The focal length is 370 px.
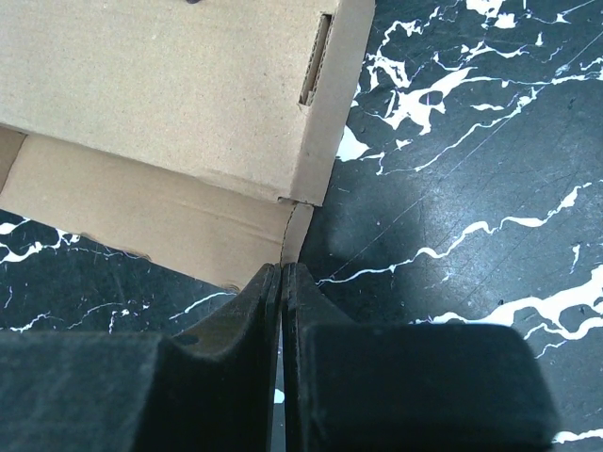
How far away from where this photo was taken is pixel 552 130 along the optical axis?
0.148m

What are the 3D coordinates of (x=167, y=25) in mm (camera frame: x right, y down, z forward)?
(-48, -73, 131)

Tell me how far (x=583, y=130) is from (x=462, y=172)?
48 millimetres

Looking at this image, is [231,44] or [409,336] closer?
[409,336]

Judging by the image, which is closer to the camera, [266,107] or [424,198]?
[266,107]

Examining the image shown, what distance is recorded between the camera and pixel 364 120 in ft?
0.546

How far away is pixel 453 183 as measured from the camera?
0.515ft

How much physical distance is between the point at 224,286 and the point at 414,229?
9.3 centimetres

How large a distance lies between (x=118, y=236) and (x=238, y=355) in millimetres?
154

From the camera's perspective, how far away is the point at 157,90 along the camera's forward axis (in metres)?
0.133

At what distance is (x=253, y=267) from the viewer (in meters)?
0.174

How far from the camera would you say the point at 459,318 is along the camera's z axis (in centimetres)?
15.7

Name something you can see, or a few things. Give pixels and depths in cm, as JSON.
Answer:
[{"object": "box wall", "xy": [171, 94], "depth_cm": 13.2}]

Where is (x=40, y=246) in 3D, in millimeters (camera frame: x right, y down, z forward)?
(-152, 10, 213)

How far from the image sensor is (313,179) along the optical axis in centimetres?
14.4

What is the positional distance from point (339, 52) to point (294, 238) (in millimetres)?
76

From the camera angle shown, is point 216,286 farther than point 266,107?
Yes

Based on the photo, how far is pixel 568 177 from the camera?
0.146 metres
